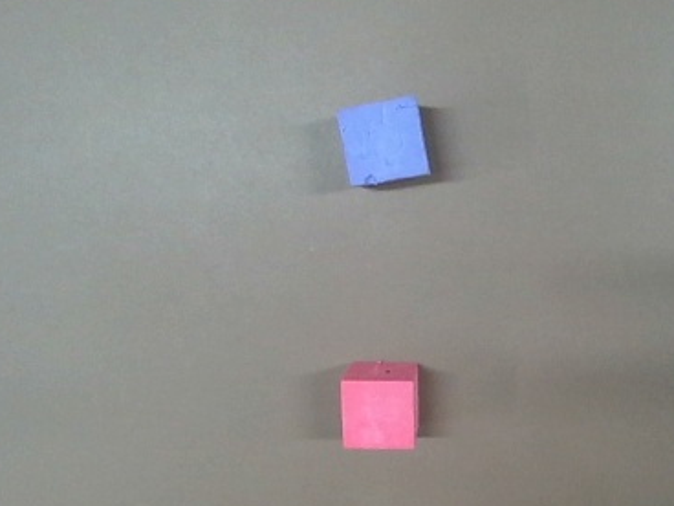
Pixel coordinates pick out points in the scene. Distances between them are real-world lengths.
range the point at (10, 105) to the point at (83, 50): 8.1 centimetres
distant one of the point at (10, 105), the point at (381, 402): The point at (10, 105)
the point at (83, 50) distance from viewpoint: 64.9 centimetres
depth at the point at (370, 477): 64.1 centimetres
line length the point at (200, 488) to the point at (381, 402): 21.2 centimetres
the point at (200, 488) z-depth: 66.9 centimetres
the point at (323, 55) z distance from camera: 61.6 centimetres
